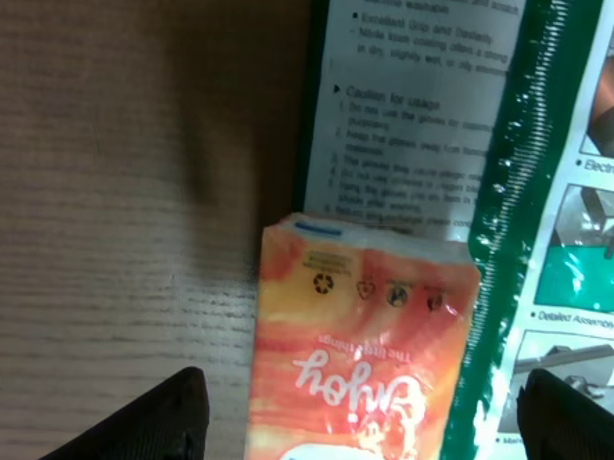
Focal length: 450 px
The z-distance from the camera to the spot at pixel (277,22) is 12 centimetres.
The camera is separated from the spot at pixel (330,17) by 12 centimetres.
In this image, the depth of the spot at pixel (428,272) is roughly 10 centimetres.
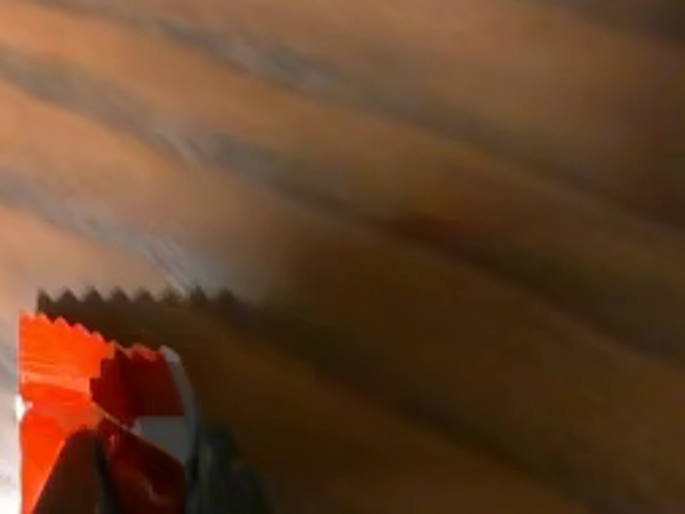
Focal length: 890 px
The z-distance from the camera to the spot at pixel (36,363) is 10 centimetres.
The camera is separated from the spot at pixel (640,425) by 10 centimetres.
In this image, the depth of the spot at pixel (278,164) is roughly 10 centimetres.
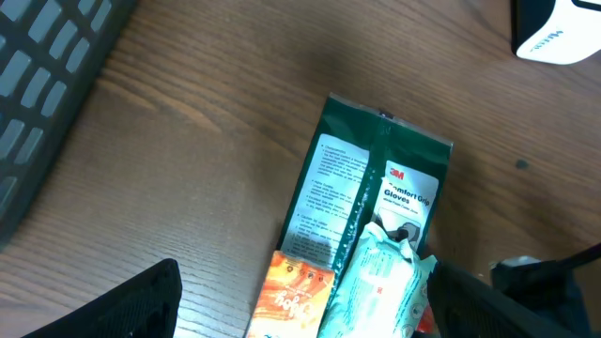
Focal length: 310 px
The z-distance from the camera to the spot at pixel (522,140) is 34 centimetres.
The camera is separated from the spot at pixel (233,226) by 27 centimetres.
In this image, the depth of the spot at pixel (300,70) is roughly 30 centimetres.
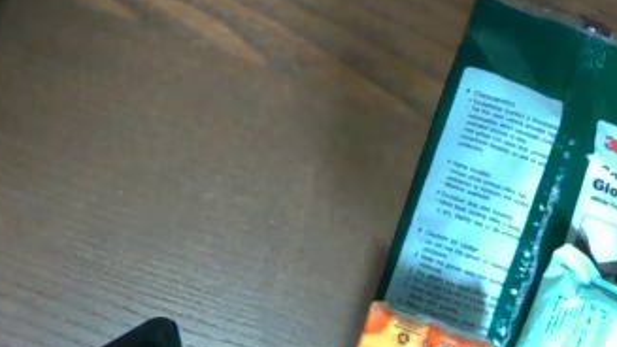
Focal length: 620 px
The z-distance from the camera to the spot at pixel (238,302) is 28 centimetres.
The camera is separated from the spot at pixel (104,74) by 29 centimetres.
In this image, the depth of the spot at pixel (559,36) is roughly 28 centimetres.
